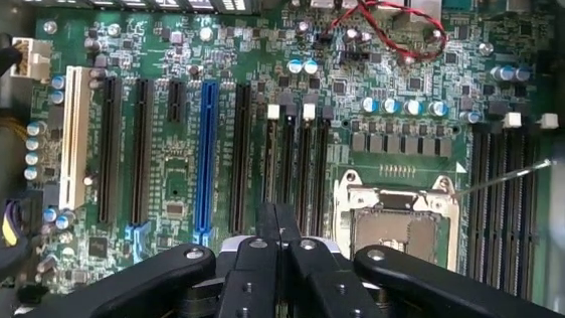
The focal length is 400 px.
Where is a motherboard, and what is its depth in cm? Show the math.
Location: (175, 122)
Endpoints: (32, 135), (540, 143)
Size in the image = √((540 - 32)² + (143 - 135)²) = 508 px
Physical size ≈ 31.1 cm
Distance from the camera = focal length · physical size / size in the image = 400 · 31.1 / 508 = 24.5 cm
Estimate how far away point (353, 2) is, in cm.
22.7
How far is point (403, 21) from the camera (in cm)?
22.3
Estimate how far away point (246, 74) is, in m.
0.246
